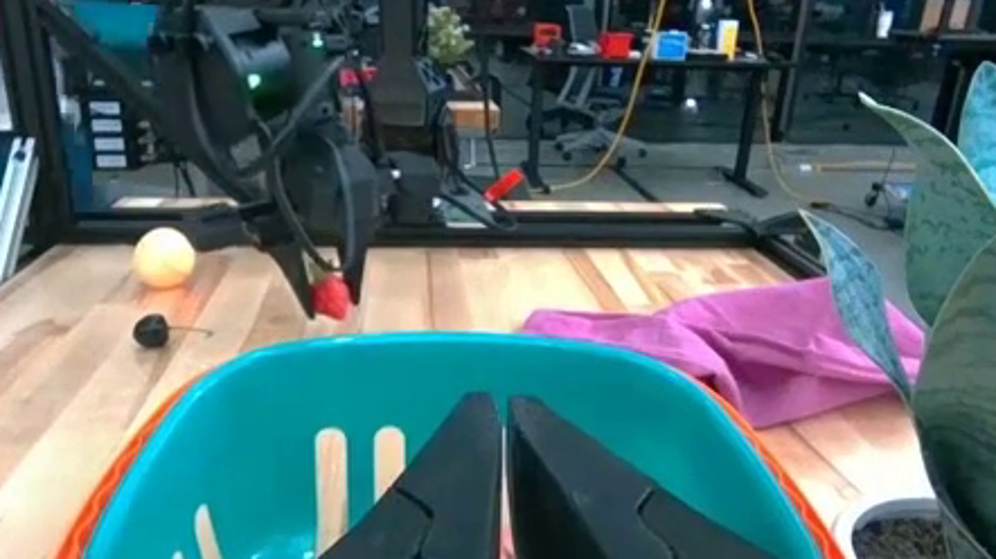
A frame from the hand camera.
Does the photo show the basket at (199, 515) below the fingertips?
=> yes
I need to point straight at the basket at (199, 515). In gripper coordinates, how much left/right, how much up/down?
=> 10.9 cm left, then 12.6 cm down
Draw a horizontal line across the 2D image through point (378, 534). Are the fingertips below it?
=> no
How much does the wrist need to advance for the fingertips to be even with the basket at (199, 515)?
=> 14.7 cm
